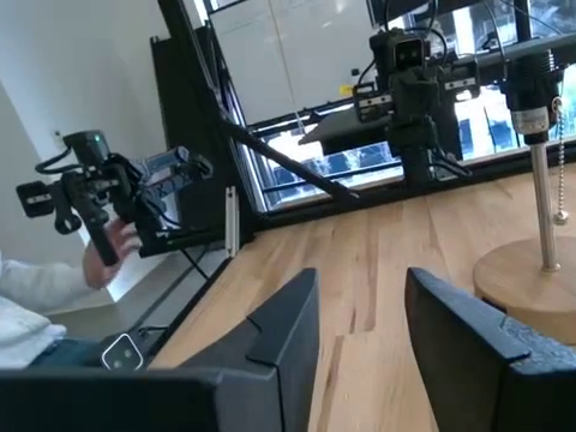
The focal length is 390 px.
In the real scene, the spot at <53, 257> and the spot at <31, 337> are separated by 248cm, point to point.
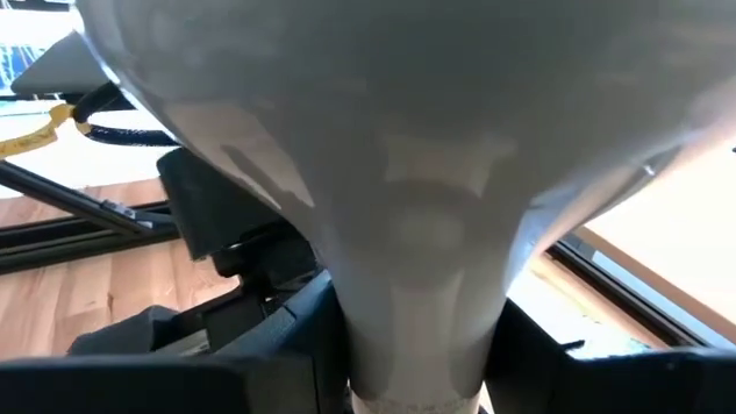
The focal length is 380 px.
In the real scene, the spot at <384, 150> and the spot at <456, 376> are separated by 5cm, point to point.
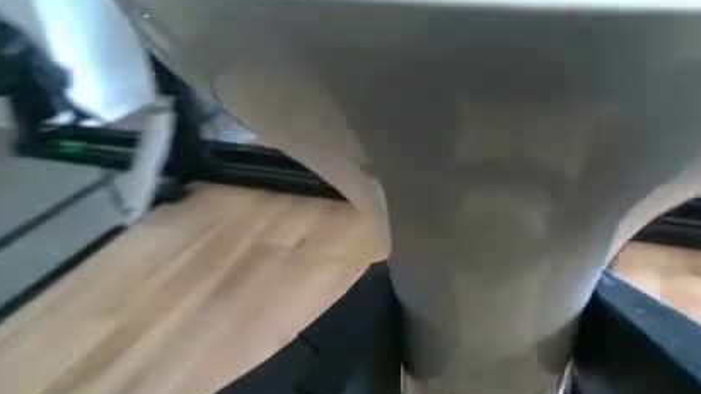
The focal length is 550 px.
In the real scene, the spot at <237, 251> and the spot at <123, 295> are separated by 11cm, point to point.
